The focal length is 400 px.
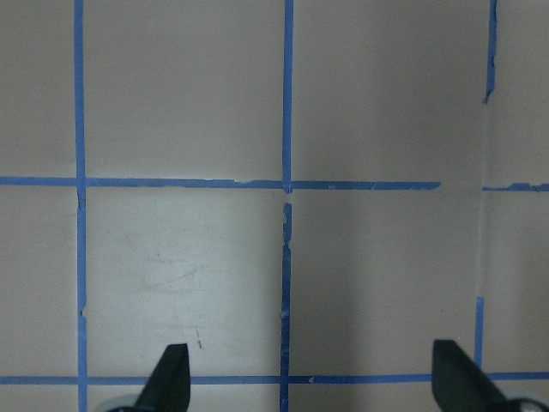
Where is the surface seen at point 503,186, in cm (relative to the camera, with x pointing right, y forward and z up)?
(27.8, 48.8, 2.6)

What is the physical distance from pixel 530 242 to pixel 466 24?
10.95 inches

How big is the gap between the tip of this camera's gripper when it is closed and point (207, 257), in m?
0.332

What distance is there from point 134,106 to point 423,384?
19.24 inches

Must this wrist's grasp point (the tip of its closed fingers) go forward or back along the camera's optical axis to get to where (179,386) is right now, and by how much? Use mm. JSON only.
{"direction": "back", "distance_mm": 29}

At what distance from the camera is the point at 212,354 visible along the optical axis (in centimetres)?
48.5

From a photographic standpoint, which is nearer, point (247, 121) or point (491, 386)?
point (491, 386)

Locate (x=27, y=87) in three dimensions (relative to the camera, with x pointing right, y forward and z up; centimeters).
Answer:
(-28.8, 45.8, 13.8)

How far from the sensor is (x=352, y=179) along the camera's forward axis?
0.480m

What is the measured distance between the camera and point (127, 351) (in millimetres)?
480

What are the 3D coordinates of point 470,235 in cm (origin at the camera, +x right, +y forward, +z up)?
(23.8, 49.0, -3.5)

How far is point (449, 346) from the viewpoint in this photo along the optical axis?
0.453 ft

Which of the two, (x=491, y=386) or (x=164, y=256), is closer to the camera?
(x=491, y=386)

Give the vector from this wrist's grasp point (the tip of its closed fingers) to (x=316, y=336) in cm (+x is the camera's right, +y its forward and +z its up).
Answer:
(3.6, 32.8, -10.1)

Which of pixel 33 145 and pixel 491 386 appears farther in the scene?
pixel 33 145

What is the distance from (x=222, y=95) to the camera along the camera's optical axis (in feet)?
1.536

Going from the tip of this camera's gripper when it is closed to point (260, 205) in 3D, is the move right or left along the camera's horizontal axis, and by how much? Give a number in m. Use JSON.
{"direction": "left", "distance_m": 0.032}

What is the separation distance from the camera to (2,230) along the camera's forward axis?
1.529ft

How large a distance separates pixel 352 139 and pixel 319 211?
95mm

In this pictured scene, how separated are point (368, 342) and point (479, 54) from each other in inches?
14.75

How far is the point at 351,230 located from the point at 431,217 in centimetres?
9.9

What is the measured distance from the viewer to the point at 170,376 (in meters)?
0.122

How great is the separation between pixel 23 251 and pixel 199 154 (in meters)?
0.237

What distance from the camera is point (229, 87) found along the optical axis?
0.468m

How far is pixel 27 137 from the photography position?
1.514 ft
